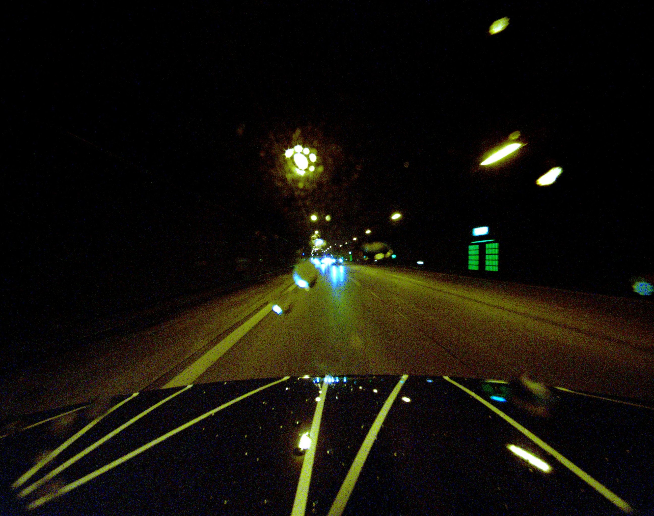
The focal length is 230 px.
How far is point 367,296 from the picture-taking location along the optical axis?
30.8ft

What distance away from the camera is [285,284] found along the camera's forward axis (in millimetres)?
14748

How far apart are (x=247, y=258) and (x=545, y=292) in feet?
51.8

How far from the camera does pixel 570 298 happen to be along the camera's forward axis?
299 inches

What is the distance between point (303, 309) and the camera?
753 cm

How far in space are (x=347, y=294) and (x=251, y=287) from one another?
654 centimetres

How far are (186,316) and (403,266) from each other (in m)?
25.3

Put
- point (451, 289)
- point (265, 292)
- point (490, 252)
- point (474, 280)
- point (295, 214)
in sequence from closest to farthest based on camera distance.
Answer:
point (451, 289)
point (265, 292)
point (474, 280)
point (490, 252)
point (295, 214)

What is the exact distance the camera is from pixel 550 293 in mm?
8680

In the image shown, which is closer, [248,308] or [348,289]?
[248,308]

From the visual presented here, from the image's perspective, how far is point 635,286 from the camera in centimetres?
779

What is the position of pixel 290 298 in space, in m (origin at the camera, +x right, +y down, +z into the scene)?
(-1.60, 1.60, 9.60)

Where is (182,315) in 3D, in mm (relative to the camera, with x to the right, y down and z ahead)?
(-4592, 1726, 7246)

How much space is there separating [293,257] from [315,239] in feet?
19.4

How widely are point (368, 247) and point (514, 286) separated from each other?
141 feet

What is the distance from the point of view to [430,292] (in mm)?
9793

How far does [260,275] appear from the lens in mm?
19445

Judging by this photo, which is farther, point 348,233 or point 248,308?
point 348,233

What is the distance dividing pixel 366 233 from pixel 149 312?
28.5 meters

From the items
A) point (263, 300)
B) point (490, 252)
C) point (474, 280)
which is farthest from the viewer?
point (490, 252)

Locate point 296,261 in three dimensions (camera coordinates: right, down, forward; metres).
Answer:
(-6.77, 0.22, 49.40)

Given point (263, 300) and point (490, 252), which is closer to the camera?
point (263, 300)

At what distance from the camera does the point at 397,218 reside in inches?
795
